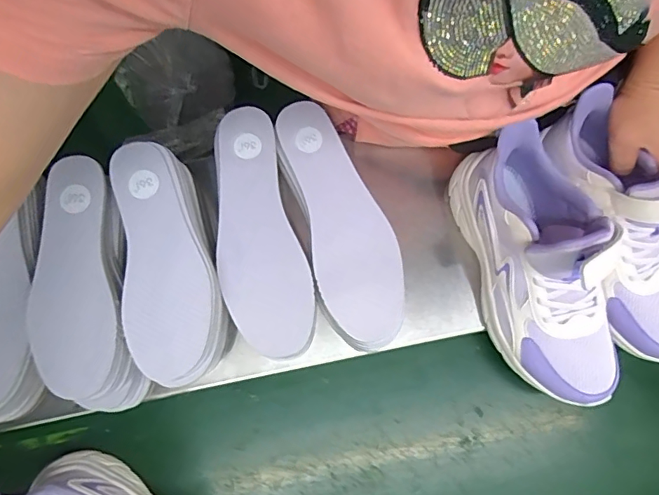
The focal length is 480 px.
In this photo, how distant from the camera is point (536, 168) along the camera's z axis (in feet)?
1.365

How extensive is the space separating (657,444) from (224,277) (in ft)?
1.491

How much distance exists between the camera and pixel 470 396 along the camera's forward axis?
1.567ft

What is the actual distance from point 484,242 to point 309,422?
0.802 feet

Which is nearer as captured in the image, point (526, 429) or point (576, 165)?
point (576, 165)

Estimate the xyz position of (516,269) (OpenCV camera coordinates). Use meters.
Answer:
(0.163, 0.019, 0.414)

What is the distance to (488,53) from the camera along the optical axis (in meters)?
0.263

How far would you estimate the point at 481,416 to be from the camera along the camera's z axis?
1.556ft

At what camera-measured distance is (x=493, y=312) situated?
454mm

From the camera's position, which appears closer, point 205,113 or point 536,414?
point 536,414

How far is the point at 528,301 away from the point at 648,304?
0.110 meters

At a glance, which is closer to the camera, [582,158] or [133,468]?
[582,158]

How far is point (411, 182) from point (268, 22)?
340 mm

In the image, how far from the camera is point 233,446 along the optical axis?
471 millimetres

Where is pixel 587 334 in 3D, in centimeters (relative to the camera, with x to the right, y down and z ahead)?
(22.4, 7.6, 41.2)

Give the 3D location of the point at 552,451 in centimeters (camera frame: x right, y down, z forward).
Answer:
(22.0, 20.2, 46.7)

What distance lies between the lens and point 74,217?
43.5cm

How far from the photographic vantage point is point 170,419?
0.475m

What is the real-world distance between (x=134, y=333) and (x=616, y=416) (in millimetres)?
463

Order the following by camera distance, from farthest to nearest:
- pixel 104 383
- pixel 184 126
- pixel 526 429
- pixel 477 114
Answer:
1. pixel 184 126
2. pixel 526 429
3. pixel 104 383
4. pixel 477 114

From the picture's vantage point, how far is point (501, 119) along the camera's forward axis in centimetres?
36.0

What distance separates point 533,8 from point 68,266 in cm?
41.0

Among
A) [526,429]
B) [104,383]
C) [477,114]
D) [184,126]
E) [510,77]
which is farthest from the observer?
[184,126]
